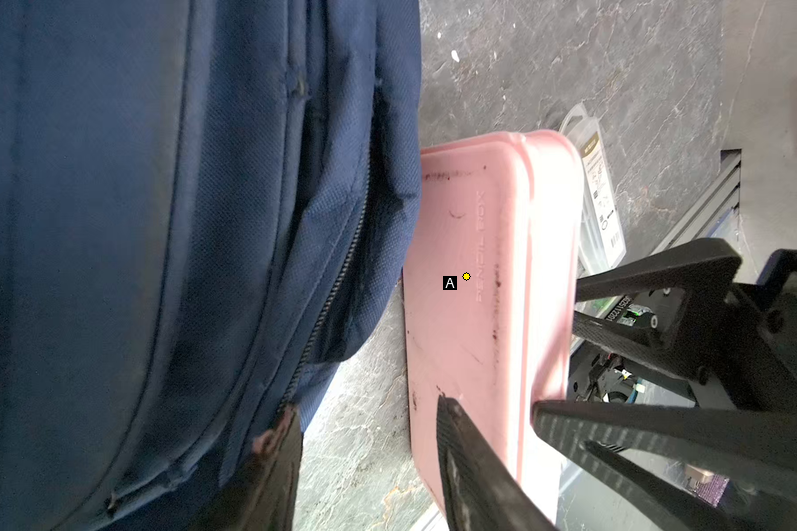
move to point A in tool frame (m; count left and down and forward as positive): [-0.039, -0.027, 0.040]
